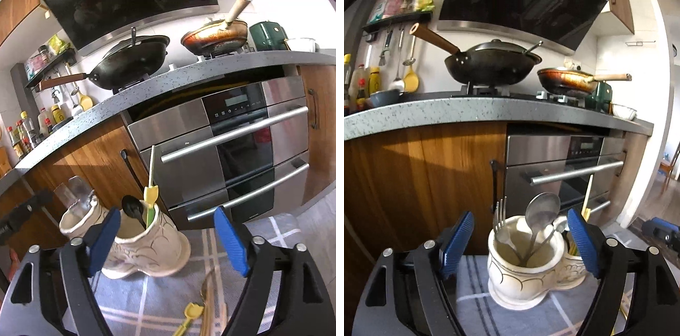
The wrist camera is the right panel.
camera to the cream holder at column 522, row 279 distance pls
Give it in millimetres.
It's roughly 137 mm from the lens.
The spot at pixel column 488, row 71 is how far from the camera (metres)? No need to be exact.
0.44 m or so.
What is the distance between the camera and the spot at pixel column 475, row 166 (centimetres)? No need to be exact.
It's roughly 35 cm from the lens.
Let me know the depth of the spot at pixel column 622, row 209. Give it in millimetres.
It's about 1022 mm away.
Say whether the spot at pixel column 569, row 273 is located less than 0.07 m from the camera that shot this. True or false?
false
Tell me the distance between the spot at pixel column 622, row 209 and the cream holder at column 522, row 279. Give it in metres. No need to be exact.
Roughly 1.26 m in a straight line.
